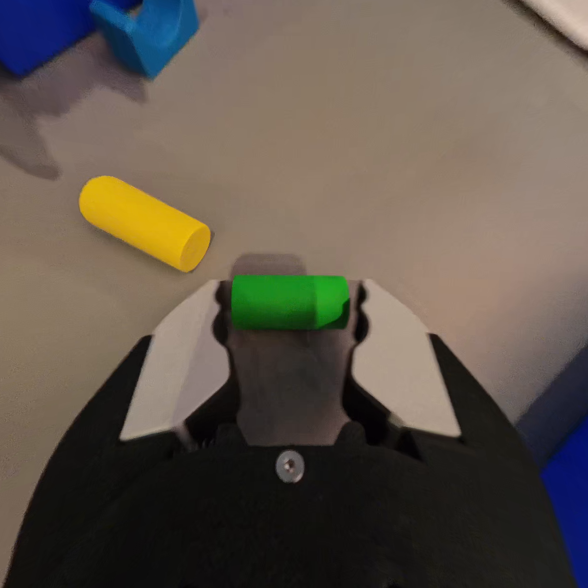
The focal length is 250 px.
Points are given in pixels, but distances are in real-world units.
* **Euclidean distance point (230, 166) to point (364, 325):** 14.2 cm
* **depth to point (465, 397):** 6.8 cm
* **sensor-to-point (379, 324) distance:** 9.4 cm
